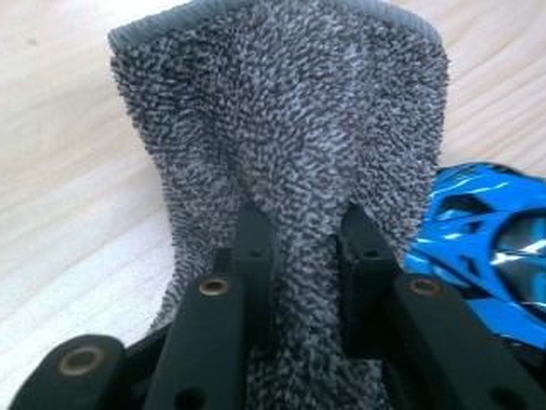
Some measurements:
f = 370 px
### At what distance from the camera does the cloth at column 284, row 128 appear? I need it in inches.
3.4 in

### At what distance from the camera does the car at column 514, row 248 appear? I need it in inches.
5.1 in

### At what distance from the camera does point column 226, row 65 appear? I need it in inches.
3.6 in

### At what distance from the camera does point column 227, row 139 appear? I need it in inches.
3.6 in

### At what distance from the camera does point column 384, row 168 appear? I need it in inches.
3.9 in

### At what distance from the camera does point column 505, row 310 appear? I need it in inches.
4.8 in

